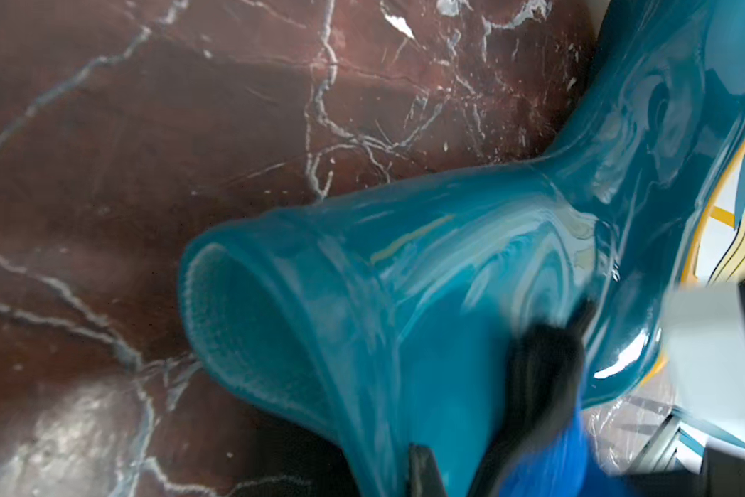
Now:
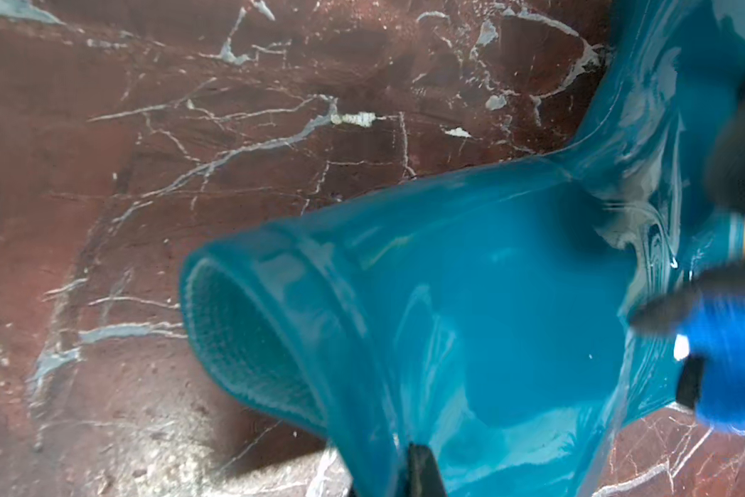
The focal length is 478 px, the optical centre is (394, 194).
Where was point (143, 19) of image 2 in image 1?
out of view
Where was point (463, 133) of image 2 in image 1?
[406, 29]
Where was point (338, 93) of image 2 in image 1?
out of view
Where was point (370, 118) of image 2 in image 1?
out of view
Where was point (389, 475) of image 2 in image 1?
on the gripper
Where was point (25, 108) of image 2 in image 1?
out of view
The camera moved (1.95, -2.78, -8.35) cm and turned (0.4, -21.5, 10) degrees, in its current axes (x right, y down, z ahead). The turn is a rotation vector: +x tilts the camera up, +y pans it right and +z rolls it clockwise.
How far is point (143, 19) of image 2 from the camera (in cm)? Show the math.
Match in image 1: out of view, so can't triangulate
Depth by eye ≈ 16.8 cm
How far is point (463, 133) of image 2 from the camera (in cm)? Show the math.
Match in image 1: (406, 29)
Lens distortion: small, but non-square pixels can throw off triangulation
Depth by eye ≈ 23.2 cm
